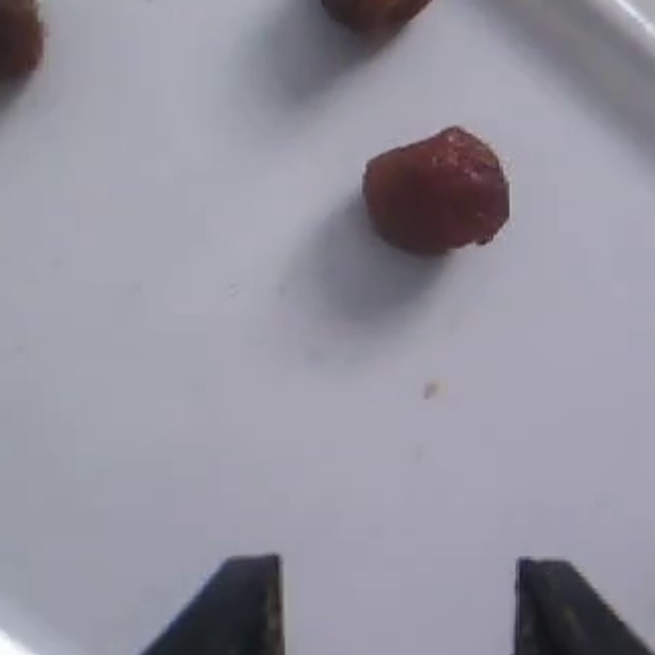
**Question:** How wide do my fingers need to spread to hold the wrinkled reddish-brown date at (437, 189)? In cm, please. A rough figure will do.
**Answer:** 3 centimetres

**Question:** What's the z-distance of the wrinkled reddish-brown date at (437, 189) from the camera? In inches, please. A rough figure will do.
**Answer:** 7 inches

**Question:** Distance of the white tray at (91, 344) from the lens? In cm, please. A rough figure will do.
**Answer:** 20 centimetres

